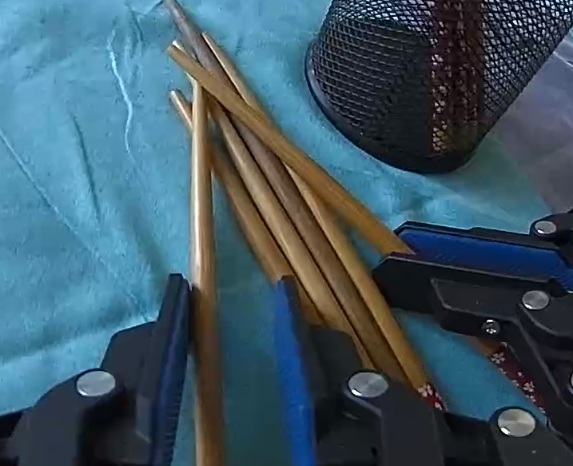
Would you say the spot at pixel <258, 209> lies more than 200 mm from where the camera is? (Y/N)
N.
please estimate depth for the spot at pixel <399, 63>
152 mm.
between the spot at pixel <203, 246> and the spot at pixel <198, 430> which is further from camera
The spot at pixel <203, 246>.
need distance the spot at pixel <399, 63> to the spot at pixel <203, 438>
126 mm.
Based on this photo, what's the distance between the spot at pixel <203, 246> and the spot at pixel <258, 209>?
24 mm.
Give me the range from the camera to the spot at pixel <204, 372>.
119 mm.
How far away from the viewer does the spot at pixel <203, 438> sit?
112 mm.
